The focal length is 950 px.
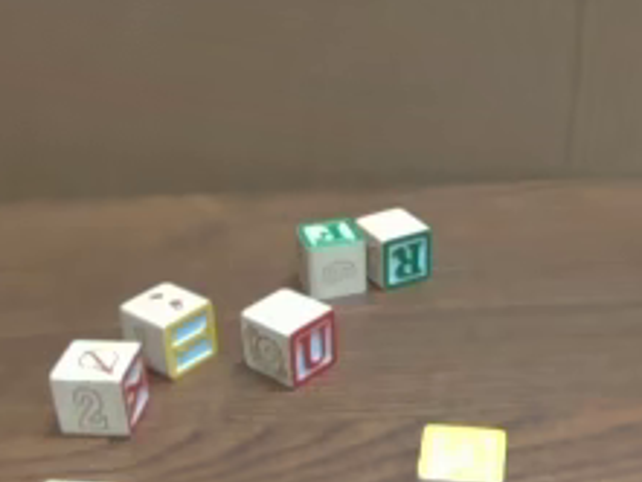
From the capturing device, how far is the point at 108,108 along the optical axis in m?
0.631

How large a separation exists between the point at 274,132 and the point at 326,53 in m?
0.062

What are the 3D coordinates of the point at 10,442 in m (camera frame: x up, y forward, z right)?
(-0.085, 0.399, -0.130)

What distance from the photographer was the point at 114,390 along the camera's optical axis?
1.262 feet

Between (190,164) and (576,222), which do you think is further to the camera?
(190,164)

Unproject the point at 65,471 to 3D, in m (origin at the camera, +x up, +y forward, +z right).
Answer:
(-0.093, 0.378, -0.102)

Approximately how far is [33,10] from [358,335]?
0.308 metres

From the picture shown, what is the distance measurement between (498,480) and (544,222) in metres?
0.279

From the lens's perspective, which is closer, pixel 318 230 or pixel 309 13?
pixel 318 230

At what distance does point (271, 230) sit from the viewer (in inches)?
22.72

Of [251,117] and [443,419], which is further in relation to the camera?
[251,117]

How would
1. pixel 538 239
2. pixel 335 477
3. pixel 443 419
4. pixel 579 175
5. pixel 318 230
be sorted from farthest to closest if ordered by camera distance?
pixel 579 175, pixel 538 239, pixel 318 230, pixel 443 419, pixel 335 477

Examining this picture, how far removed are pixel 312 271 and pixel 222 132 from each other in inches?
7.09

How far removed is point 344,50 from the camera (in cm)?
60.5

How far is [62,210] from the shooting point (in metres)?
0.619

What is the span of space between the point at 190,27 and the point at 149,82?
0.149ft

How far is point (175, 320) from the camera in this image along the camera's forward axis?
1.397ft

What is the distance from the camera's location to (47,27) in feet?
2.008

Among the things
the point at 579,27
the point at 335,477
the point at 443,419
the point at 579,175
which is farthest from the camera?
the point at 579,175

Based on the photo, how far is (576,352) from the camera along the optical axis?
43.8 centimetres

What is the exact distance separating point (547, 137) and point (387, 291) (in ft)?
0.626

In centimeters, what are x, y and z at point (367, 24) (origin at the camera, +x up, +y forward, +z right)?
(13.3, 59.7, 3.0)

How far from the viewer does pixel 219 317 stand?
484 millimetres
